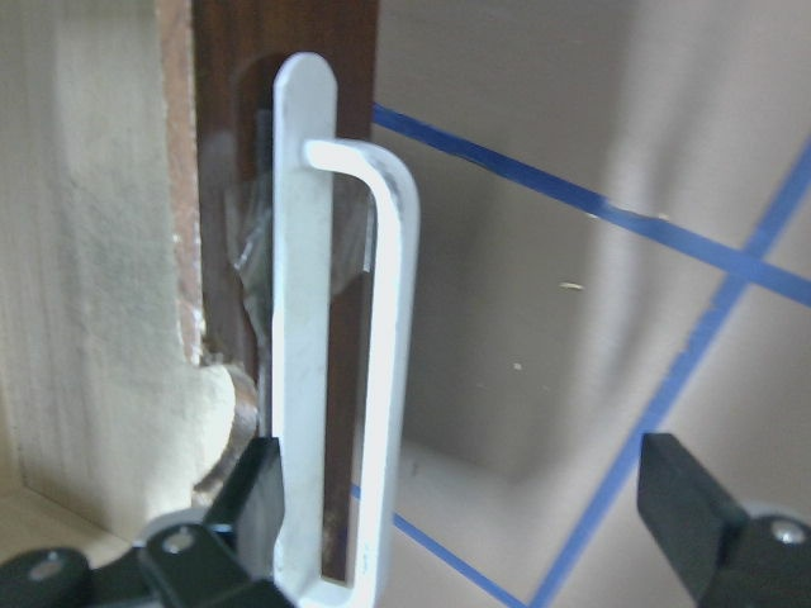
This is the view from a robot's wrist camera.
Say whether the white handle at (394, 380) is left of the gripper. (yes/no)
Yes.
